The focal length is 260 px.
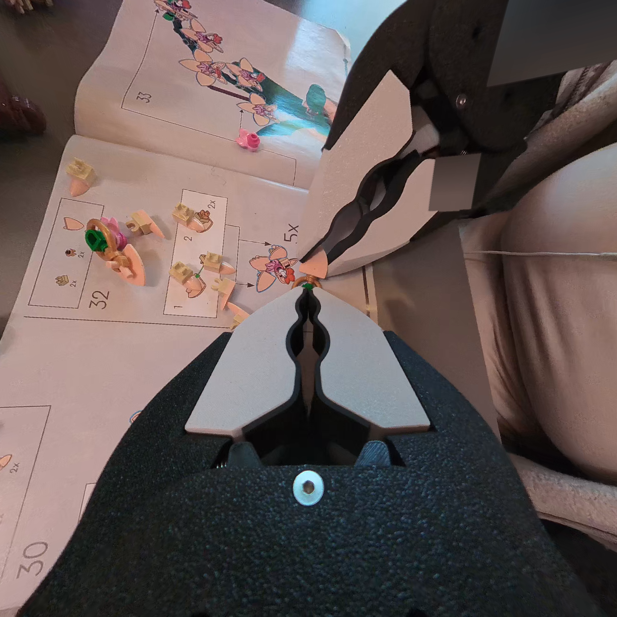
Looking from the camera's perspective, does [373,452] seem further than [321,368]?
No

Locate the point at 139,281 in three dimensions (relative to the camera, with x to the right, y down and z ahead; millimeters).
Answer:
(-80, -13, 123)

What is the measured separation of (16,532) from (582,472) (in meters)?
0.318

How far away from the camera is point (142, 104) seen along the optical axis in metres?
0.150

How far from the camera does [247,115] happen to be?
18.0 centimetres

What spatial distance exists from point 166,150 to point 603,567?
389 millimetres

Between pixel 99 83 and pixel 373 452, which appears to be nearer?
pixel 373 452

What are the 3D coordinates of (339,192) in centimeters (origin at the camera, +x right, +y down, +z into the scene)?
(1.5, -5.8, 12.9)

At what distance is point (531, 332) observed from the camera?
0.704 ft

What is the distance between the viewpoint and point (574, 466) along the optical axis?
0.642 ft

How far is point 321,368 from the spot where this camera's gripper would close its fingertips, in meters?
0.070

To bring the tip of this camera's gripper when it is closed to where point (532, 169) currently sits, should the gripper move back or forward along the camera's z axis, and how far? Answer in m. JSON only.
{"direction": "forward", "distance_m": 0.096}

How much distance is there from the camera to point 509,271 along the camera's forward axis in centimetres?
23.0

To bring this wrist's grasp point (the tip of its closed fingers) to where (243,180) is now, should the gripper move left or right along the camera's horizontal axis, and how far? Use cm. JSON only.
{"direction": "left", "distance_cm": 4.2}

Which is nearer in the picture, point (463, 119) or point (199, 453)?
point (199, 453)

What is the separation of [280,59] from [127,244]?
0.206m

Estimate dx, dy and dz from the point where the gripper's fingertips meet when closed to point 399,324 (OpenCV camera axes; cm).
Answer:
(6.0, 2.0, 2.8)

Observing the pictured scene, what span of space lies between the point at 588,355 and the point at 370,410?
207mm

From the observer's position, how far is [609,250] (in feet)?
0.480

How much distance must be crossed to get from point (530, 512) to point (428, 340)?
133 millimetres

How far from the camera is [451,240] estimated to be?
0.214 m

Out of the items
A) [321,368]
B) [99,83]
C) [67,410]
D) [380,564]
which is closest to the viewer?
[380,564]

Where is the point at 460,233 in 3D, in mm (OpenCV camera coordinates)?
(164, -80, 279)

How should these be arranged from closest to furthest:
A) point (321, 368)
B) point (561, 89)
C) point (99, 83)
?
point (321, 368) < point (99, 83) < point (561, 89)

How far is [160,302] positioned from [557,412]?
0.908 ft

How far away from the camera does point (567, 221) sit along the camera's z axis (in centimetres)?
16.8

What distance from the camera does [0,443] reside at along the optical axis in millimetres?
96
